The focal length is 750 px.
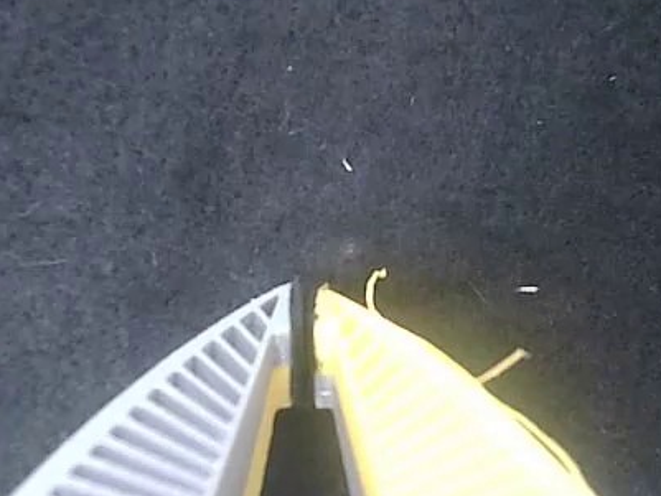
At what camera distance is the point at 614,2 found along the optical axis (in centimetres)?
13.2

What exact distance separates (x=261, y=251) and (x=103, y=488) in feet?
0.165

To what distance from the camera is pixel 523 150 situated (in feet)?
0.430

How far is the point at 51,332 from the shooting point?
0.123 metres

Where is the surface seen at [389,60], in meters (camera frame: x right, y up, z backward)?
(0.010, 0.033, -0.128)

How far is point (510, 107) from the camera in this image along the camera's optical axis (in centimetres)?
13.1

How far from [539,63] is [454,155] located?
0.076ft

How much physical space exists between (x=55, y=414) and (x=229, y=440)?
0.043 meters

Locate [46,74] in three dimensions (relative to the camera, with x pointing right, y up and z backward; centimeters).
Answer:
(-4.5, 2.8, -12.2)

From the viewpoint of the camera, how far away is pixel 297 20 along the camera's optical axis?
0.126m

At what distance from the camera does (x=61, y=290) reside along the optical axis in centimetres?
12.3

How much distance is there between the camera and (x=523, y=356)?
0.433ft

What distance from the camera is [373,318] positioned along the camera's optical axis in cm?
11.6

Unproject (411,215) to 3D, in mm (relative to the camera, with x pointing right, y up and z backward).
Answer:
(14, 6, -130)

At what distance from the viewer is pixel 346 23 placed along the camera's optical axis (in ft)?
0.418

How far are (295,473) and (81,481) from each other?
0.154 ft

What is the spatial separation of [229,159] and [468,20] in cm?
4.8

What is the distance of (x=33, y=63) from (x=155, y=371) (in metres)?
0.055
